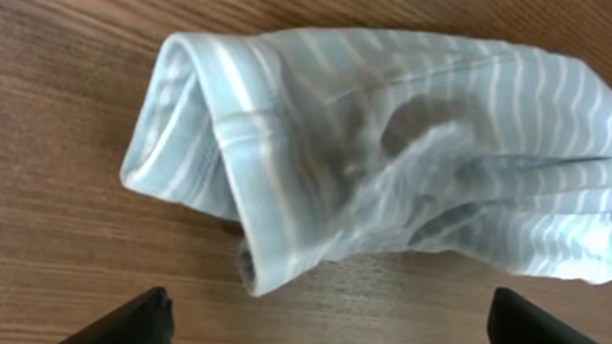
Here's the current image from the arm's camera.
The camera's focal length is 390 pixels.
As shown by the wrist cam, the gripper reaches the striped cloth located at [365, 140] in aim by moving up.
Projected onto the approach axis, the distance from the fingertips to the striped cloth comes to 57 millimetres.
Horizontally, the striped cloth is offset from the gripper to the right.
